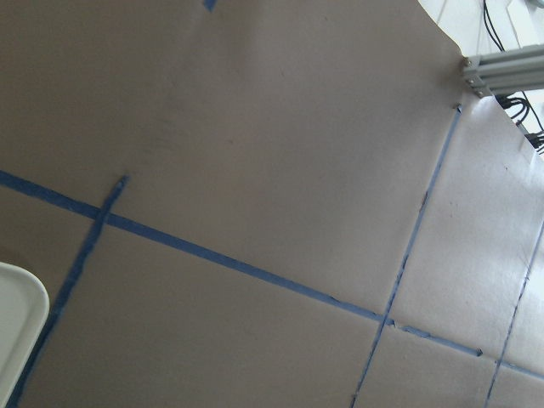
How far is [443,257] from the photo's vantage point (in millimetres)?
615

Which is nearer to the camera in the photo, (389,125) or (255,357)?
(255,357)

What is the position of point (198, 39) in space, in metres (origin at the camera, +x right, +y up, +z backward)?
(-0.066, 0.149, -0.353)

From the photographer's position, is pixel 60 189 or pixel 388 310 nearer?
pixel 60 189

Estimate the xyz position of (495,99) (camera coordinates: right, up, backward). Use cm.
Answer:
(36.5, 17.5, -64.7)

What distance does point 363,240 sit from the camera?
506 mm

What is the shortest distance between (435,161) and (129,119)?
0.432 metres

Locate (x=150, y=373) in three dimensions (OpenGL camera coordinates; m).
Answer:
(-0.112, -0.154, -0.363)

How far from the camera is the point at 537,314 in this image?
847mm

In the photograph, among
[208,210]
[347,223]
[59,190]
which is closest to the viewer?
[59,190]

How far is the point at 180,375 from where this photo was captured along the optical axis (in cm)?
38.0

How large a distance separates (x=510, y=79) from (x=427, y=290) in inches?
12.72

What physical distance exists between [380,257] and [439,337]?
0.712 ft

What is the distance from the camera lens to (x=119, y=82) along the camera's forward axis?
0.320 metres

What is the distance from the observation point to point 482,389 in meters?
0.742

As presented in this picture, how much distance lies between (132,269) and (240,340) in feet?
0.466

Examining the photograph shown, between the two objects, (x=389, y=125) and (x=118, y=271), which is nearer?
(x=118, y=271)

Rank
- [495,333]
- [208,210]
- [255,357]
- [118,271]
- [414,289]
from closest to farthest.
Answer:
[118,271], [208,210], [255,357], [414,289], [495,333]

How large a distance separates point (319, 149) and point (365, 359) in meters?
0.295

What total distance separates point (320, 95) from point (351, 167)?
0.317 ft

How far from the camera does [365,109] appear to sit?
1.574 ft

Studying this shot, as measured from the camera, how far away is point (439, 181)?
584 mm

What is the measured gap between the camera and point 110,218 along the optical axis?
327mm
